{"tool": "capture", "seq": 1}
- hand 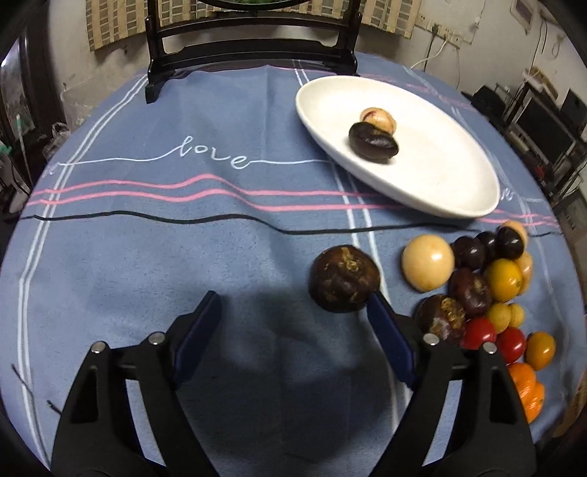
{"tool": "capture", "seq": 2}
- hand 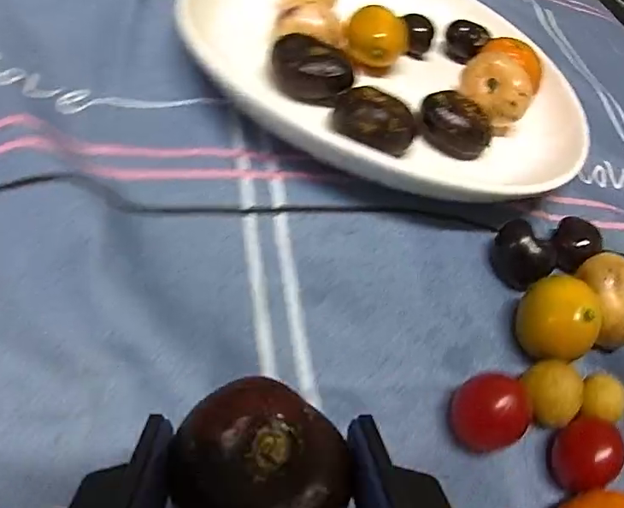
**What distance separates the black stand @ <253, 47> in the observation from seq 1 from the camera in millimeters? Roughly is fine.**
288

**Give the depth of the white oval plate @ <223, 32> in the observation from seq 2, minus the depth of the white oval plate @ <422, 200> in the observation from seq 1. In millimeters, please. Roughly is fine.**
147

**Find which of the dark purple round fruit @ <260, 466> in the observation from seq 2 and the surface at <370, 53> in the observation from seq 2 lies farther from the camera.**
surface at <370, 53> in the observation from seq 2

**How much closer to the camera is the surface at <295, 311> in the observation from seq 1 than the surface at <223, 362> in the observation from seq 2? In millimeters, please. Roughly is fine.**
57

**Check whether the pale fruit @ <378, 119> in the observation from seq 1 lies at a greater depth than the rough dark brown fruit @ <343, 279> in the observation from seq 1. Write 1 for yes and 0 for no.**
1

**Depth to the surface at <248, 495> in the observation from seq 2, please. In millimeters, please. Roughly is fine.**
97

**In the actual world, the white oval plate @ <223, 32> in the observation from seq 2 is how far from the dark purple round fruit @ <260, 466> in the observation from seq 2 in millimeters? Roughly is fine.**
255

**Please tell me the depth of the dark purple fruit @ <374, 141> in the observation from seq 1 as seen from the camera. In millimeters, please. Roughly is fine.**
179

